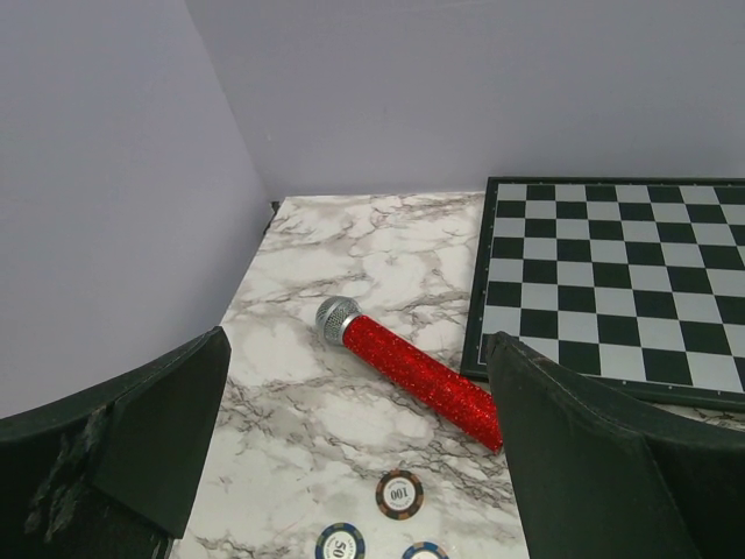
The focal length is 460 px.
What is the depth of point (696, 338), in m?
0.407
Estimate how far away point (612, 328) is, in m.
0.428
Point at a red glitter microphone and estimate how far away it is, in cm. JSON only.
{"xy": [419, 374], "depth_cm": 41.4}
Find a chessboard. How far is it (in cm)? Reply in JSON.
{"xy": [617, 280], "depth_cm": 46.6}
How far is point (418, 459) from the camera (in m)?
0.397
